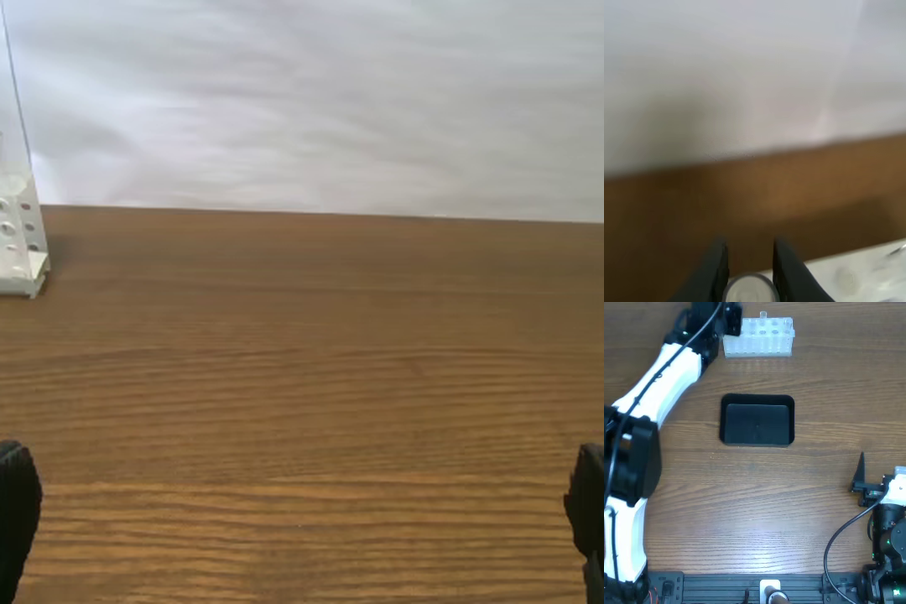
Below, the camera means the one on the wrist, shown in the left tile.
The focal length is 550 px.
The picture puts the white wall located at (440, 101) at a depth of 58.3 centimetres.
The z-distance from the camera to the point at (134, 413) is 34.3 centimetres.
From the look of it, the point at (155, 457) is 31.5 centimetres from the camera.
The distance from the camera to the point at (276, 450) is 32.6 centimetres.
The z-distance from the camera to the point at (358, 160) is 61.1 centimetres.
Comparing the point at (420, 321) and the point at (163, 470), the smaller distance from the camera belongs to the point at (163, 470).
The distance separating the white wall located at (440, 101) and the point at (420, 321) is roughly 26.5 centimetres.
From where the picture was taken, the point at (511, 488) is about 31.5 centimetres away.
